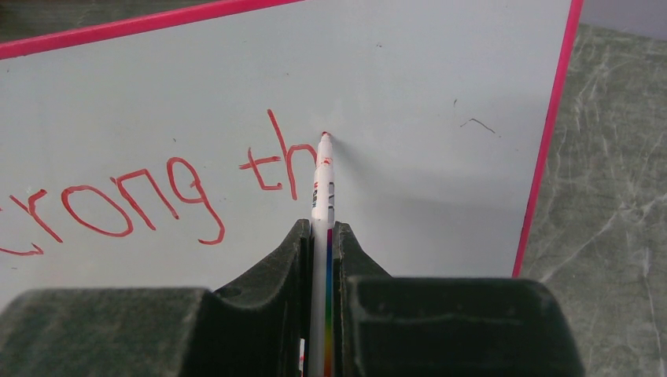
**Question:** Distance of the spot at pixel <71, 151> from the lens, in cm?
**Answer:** 18 cm

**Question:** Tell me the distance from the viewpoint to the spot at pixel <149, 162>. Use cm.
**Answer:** 19 cm

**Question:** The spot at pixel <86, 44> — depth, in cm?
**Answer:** 15 cm

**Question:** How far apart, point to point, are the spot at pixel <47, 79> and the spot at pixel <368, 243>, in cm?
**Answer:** 20 cm

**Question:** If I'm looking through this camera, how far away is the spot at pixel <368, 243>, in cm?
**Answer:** 24 cm

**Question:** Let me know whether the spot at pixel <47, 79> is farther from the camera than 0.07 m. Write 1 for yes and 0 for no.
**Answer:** 1

